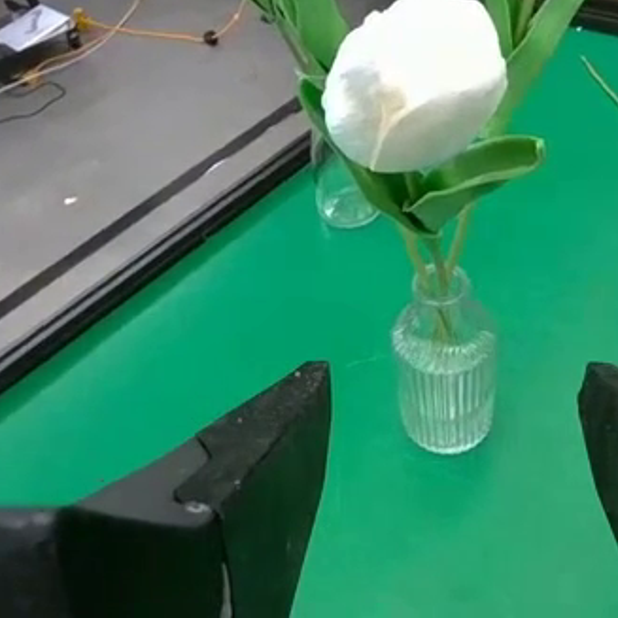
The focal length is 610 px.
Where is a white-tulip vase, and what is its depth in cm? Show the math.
Position in the image: (445, 382)
Opposite edges: (397, 360), (496, 360)
Span in the image = 496 - 397 = 99 px
True span ≈ 5.4 cm
Depth = focal length × true span / span in the image = 610 × 5.4 / 99 = 33.3 cm
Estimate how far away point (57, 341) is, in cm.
48.3
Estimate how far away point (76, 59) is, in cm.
286.9
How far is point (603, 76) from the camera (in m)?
0.67
